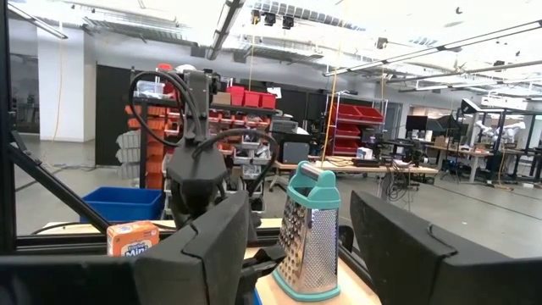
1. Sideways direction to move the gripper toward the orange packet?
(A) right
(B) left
(B) left
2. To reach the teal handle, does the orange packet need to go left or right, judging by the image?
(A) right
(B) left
(A) right
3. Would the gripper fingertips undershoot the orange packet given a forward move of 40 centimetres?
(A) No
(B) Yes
(A) No
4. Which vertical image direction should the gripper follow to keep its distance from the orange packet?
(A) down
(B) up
(B) up
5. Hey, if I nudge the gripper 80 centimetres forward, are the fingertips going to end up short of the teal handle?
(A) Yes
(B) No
(B) No
